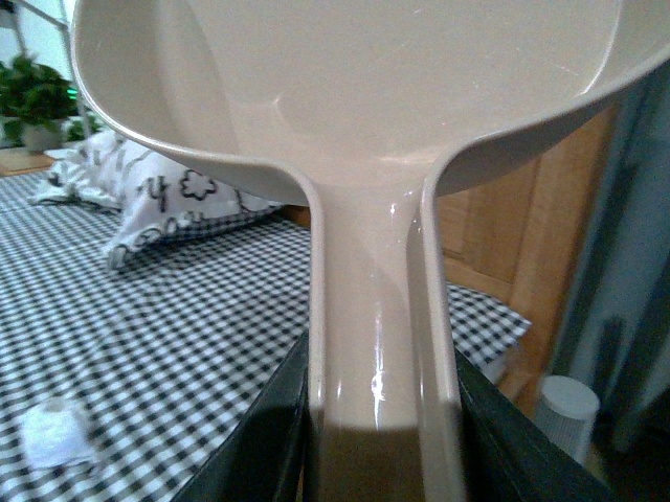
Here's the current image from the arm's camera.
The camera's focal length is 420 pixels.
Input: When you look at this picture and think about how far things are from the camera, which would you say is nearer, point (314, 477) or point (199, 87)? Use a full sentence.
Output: Of point (314, 477) and point (199, 87), the lower depth value goes to point (314, 477).
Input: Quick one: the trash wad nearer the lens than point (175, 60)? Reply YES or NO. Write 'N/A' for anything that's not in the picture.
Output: NO
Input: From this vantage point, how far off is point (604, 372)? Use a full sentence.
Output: Relative to the camera, point (604, 372) sits at a depth of 97.0 centimeters.
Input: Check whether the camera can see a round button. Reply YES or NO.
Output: NO
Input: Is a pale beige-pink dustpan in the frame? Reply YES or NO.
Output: YES
